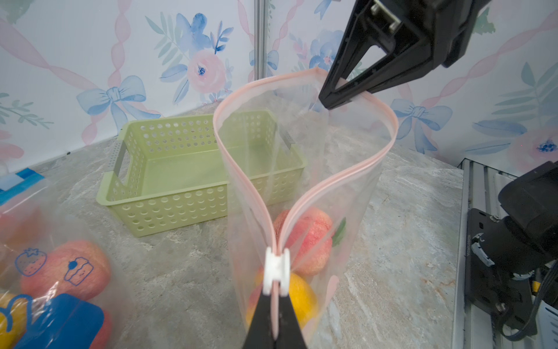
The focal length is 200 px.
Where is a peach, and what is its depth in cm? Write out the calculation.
Pixel: (74, 273)
Edges: (64, 293), (67, 242)
Apparent span = √((67 − 64)² + (293 − 242)²) = 51 px
True span ≈ 4.5 cm
Depth = focal length × true span ÷ apparent span = 200 × 4.5 ÷ 51 = 17.6 cm
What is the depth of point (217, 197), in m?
0.29
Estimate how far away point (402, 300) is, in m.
0.26
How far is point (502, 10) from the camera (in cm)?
37.5
